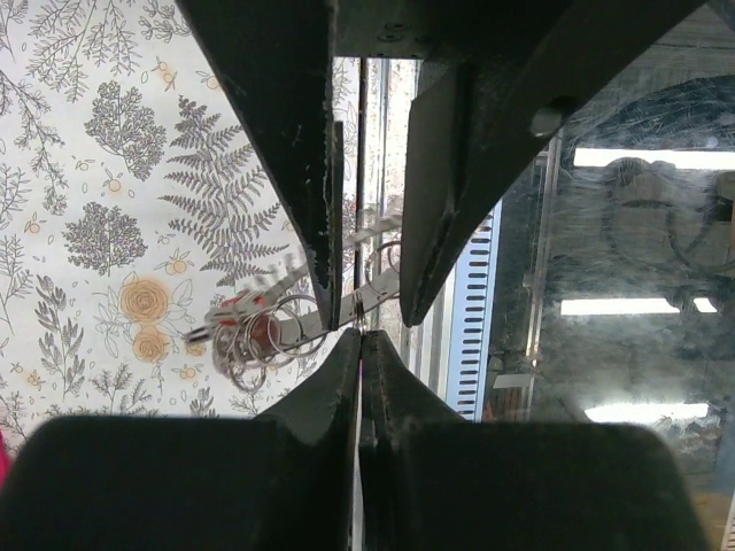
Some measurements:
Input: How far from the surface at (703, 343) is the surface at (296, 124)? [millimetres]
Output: Looks like 557 mm.
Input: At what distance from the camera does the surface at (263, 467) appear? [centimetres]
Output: 3.2 cm or so.
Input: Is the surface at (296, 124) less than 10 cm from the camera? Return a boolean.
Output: true
